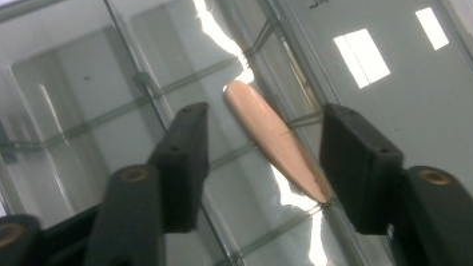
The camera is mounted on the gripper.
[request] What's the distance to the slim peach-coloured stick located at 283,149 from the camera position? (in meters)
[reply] 0.156 m.
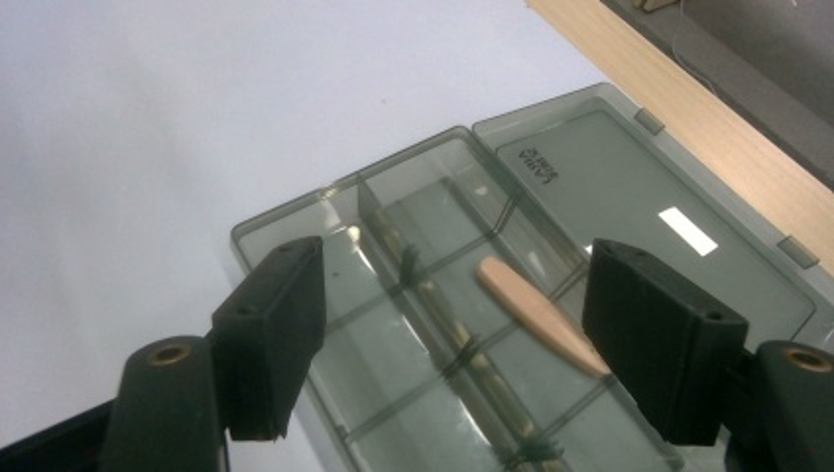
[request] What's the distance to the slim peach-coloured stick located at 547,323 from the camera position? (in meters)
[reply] 0.212 m.
